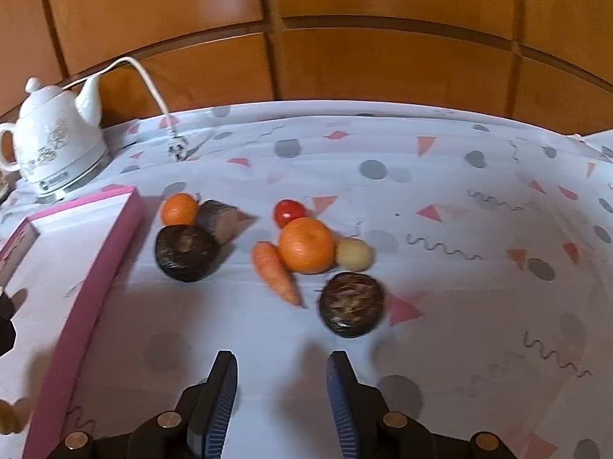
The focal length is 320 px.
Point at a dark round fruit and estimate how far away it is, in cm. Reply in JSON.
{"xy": [352, 300], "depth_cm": 18.5}
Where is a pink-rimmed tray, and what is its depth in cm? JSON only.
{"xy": [57, 265], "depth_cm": 26.8}
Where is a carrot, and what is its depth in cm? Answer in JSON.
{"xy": [266, 260], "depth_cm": 22.1}
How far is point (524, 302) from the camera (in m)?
0.19
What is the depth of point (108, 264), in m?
0.23
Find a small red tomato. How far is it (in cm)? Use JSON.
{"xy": [289, 209], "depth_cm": 25.4}
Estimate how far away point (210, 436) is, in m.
0.07
